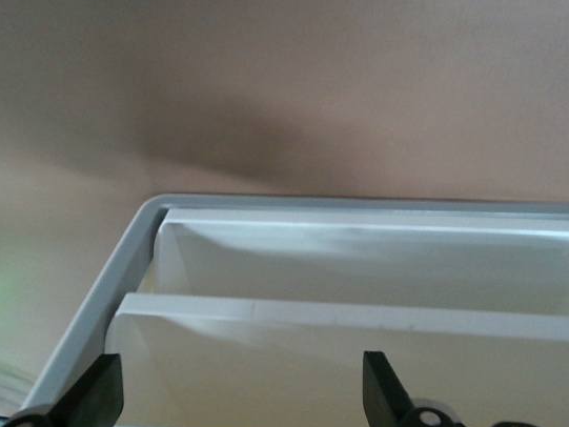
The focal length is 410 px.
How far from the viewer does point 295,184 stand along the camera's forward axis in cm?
24.8

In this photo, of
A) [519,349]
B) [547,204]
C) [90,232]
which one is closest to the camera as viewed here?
[519,349]

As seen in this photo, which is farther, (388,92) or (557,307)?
(557,307)

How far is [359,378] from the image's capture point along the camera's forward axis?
208mm

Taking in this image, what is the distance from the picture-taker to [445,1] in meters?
0.173

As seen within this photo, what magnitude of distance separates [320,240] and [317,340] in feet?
0.215

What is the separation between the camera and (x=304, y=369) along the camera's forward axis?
21.0 cm

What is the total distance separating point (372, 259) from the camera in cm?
24.5

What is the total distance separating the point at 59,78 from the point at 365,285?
0.706 feet

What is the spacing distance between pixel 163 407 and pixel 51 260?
168 millimetres

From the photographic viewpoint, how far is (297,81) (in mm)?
204

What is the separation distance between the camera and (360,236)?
236 millimetres

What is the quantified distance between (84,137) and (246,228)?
0.113 meters

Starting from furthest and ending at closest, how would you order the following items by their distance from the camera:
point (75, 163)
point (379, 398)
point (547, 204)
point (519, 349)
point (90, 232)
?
point (90, 232)
point (75, 163)
point (547, 204)
point (519, 349)
point (379, 398)

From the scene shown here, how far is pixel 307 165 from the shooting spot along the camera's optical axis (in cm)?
23.7

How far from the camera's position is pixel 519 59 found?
7.29 inches

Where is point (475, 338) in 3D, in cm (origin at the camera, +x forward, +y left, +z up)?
(17.8, -8.2, -5.4)

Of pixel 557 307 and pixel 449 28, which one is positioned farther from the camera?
pixel 557 307

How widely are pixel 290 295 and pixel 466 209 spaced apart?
0.394ft

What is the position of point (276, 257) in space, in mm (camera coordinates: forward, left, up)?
(253, 5, -27)

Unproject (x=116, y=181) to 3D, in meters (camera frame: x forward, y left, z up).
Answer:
(0.262, 0.110, 0.021)

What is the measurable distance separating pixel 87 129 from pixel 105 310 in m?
0.107
